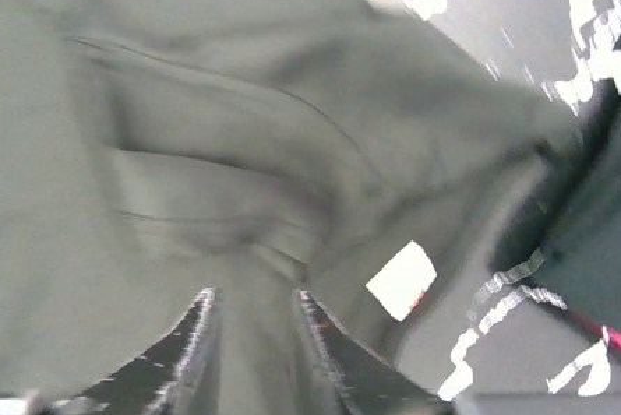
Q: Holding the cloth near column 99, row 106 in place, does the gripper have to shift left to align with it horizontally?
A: Yes.
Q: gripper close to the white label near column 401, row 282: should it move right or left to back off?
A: Left.
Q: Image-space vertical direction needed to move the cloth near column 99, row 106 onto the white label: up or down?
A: Down.
